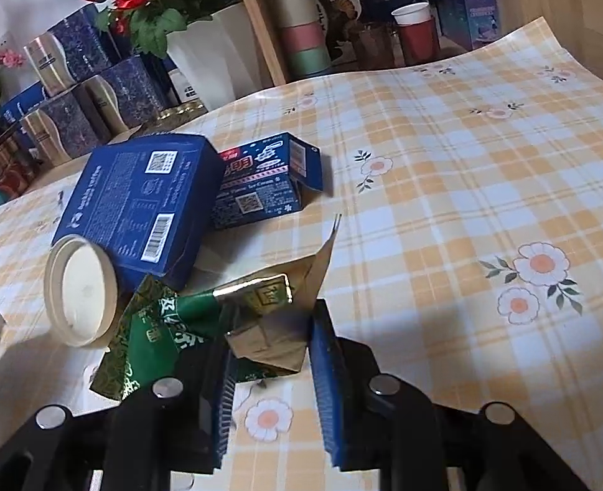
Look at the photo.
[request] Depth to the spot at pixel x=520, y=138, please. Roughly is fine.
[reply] 32 cm
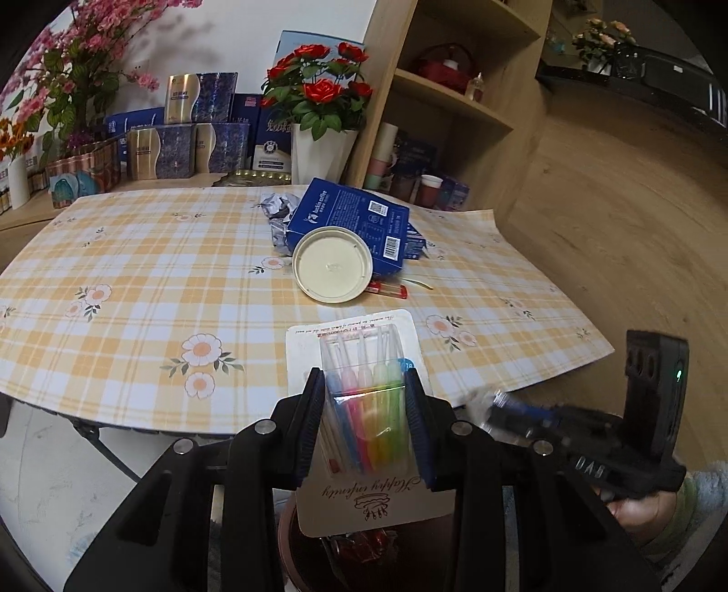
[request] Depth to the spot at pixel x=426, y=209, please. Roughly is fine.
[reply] 75 cm
